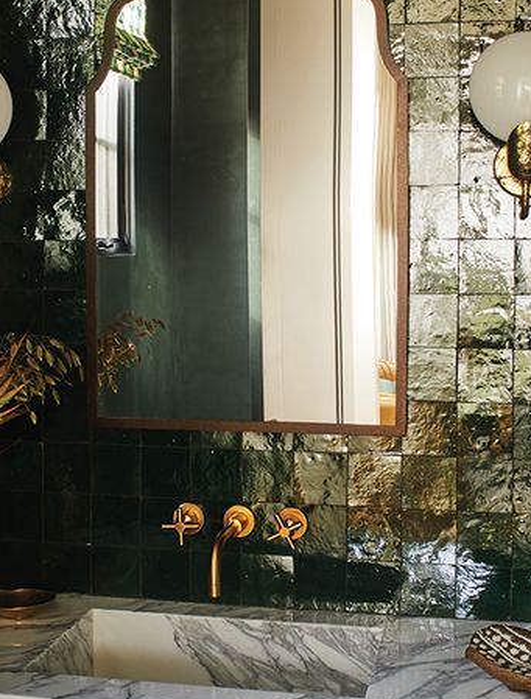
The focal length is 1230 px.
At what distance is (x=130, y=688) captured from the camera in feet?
6.63

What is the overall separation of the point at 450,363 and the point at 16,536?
978 millimetres

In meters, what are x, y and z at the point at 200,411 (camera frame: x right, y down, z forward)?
(-0.13, 0.12, 2.47)

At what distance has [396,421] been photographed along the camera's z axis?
2385 millimetres

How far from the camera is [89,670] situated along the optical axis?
2432mm

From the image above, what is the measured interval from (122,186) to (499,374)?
838 millimetres

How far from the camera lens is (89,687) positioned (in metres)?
2.03

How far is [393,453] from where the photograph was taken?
2400 mm

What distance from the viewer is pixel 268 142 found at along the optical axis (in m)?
2.41

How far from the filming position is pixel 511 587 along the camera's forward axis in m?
2.37

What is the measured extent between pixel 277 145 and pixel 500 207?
443 millimetres

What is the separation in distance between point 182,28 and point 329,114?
13.6 inches

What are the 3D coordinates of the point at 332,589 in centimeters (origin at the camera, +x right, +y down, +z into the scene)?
(13, 47, 243)

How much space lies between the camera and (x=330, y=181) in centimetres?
239

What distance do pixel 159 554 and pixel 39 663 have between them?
41 centimetres

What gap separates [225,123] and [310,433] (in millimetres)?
633

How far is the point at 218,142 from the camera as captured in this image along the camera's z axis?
95.8 inches

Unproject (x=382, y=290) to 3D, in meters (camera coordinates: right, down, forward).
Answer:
(0.22, -0.11, 2.38)
